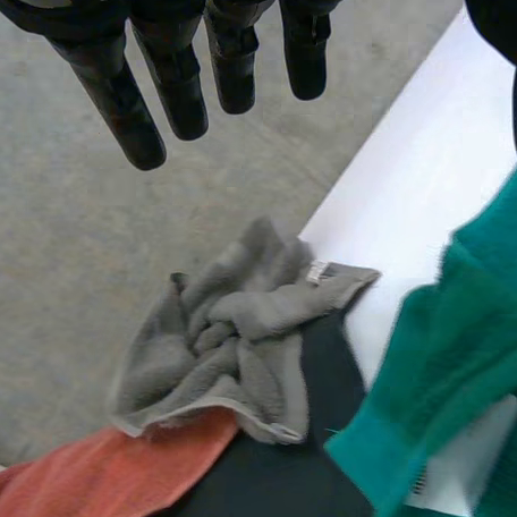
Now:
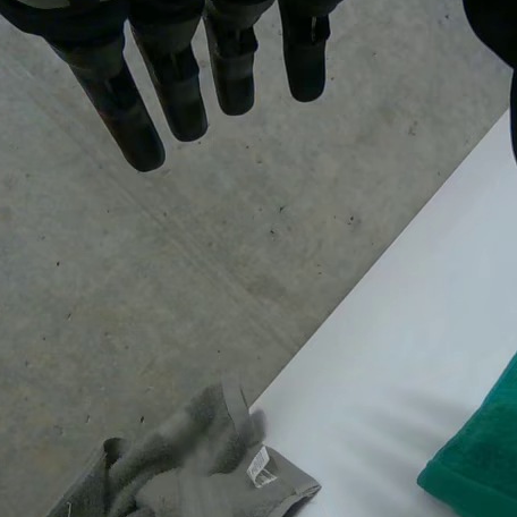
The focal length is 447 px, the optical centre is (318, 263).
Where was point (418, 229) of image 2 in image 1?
[446, 48]
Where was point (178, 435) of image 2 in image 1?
[236, 263]
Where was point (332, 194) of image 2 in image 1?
[352, 19]
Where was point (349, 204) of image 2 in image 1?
[371, 30]
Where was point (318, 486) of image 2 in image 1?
[378, 273]
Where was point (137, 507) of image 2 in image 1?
[212, 323]
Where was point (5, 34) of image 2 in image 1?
out of view
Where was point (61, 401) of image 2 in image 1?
[121, 249]
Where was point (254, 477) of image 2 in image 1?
[315, 280]
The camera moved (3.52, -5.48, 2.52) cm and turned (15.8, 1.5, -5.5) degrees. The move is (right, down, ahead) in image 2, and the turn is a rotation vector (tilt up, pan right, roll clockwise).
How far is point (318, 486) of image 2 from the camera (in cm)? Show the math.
Same point in image 1: (378, 273)
Lens distortion: small
Without the rotation = (378, 273) rotated by (-15.8, -1.5, 5.5) degrees = (361, 405)
Shift in y = 405 − 486 = -81 px
Pixels from centre = 405 − 263 = 142 px
Depth = (focal length × move down − pixels from centre × move ahead) / shift = (447 × (-5.48) − 142 × 2.52) / (-81) = (-2449.56 − 357.84) / (-81) = -2807.4 / (-81) = 34.7 cm
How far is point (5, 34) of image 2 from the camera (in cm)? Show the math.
Same point in image 1: out of view, so can't triangulate
Estimated depth ≈ 56.9 cm
